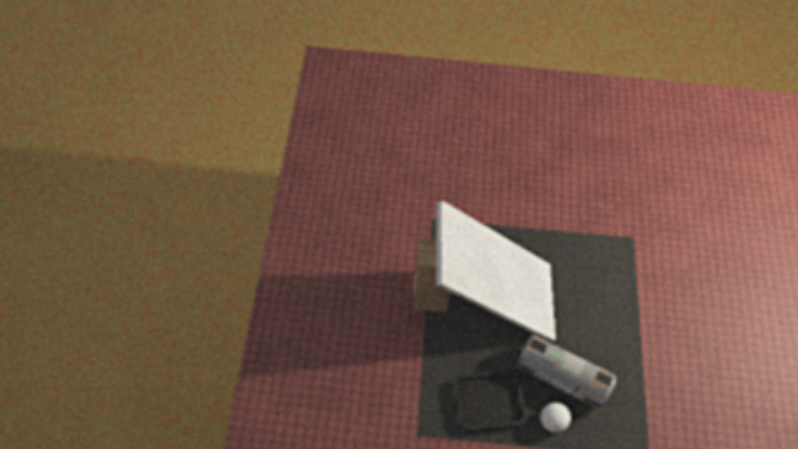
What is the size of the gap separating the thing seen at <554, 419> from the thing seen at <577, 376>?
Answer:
23 mm
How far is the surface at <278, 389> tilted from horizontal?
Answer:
0 degrees
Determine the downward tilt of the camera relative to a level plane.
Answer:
58 degrees
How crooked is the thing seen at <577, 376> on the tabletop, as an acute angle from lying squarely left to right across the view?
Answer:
28 degrees
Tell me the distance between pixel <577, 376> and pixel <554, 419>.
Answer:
71 mm
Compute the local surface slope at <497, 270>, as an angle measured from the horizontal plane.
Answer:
42 degrees
